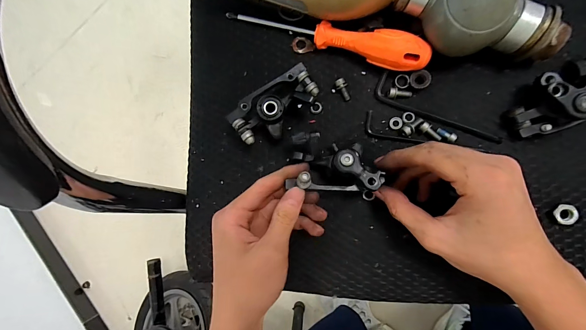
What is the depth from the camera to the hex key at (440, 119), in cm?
26.3
